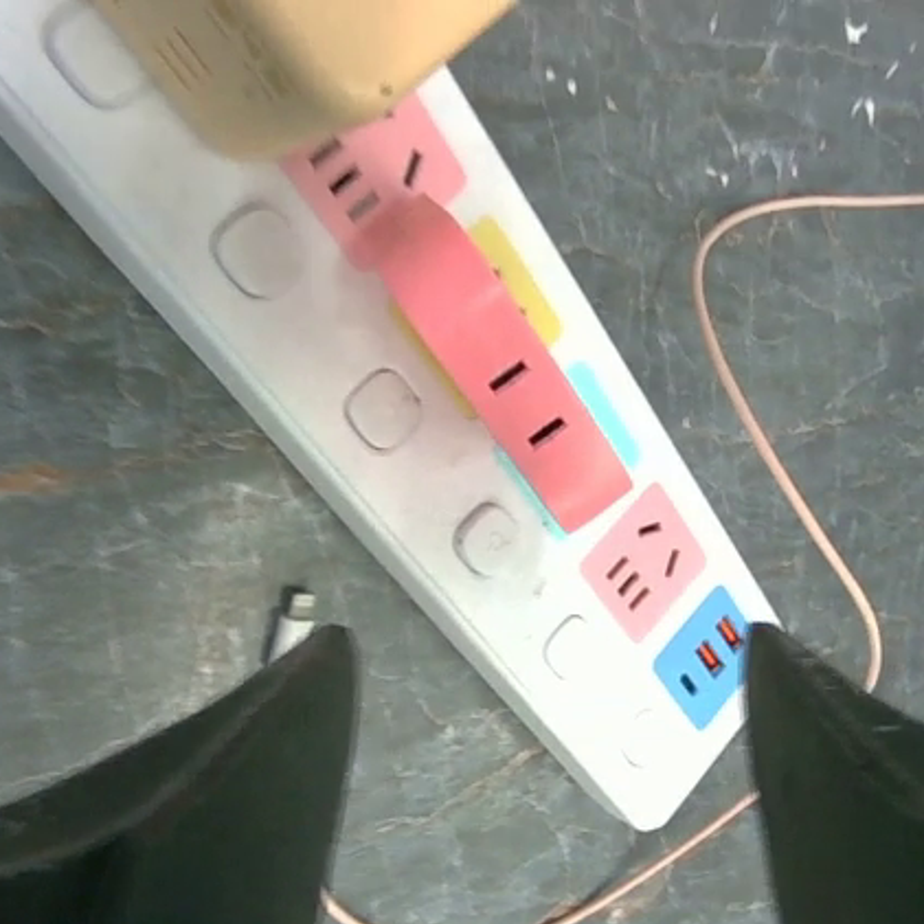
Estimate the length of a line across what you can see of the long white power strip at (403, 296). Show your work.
Real size ≈ 7.9 cm
Opposite edges: (260, 424), (521, 192)
Apparent size = √((521 − 260)² + (424 − 192)²) = 349 px
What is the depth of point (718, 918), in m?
0.36
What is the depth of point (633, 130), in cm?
26.8
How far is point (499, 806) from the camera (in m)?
0.29
